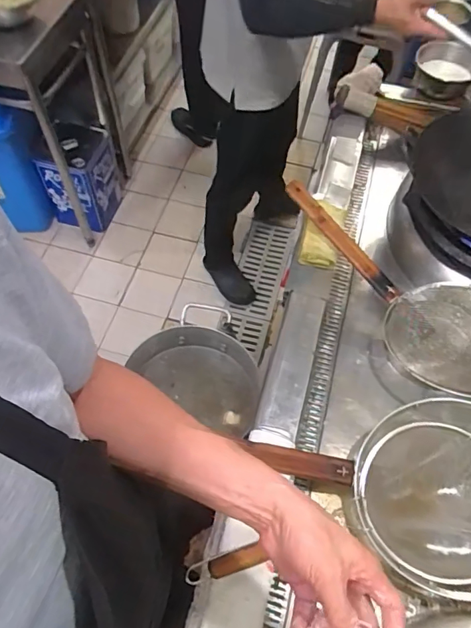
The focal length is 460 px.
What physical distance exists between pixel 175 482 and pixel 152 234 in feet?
5.374

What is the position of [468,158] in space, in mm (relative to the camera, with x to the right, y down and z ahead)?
(520, -345, 1080)

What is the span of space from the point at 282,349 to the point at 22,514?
65.7cm

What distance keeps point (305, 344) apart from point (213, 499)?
0.487m

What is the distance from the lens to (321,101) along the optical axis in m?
2.406

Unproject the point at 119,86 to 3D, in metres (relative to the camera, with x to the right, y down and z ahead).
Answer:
(-0.515, -1.004, 2.096)

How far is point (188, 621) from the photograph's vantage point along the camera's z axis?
0.670 metres

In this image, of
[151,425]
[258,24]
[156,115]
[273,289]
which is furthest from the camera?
[156,115]

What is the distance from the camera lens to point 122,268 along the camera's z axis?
74.64 inches

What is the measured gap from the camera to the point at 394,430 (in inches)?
30.74

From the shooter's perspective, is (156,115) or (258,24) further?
(156,115)

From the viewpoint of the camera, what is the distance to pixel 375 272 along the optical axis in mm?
945

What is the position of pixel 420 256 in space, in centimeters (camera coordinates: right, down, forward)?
(40.3, -12.3, 103.3)

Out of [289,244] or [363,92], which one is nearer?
[363,92]

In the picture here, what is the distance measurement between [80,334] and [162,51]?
2321 millimetres

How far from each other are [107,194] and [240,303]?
2.330ft

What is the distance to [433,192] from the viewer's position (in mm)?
1118

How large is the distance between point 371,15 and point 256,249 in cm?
109.8

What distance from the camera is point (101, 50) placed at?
6.166 feet

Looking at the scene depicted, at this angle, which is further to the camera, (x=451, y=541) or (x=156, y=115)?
(x=156, y=115)

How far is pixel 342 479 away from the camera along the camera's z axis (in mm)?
749

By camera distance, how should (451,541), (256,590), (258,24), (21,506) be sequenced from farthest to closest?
(258,24)
(451,541)
(256,590)
(21,506)

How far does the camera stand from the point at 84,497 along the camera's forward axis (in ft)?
1.061
